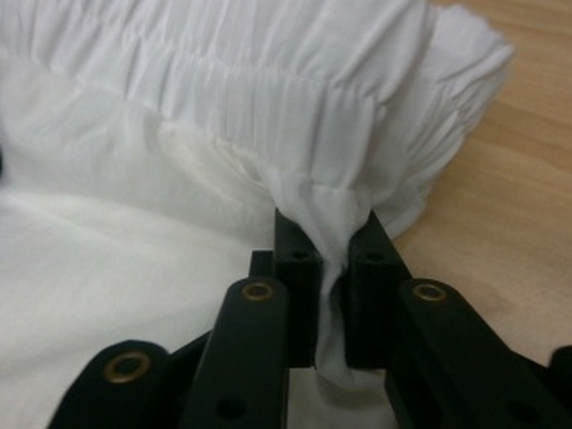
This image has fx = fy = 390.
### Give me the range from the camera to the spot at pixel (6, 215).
114 millimeters.

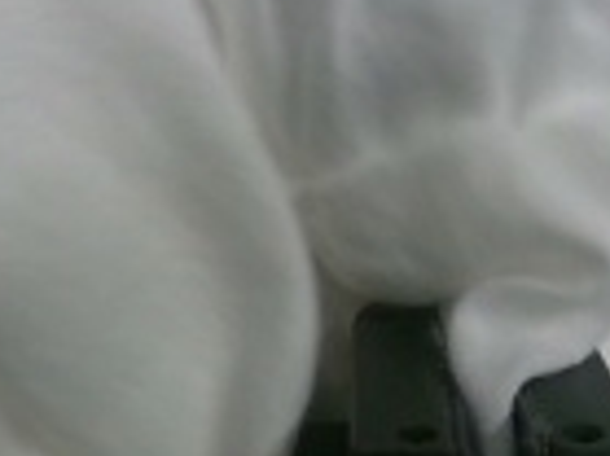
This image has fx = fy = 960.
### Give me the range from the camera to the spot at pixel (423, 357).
93 millimeters.

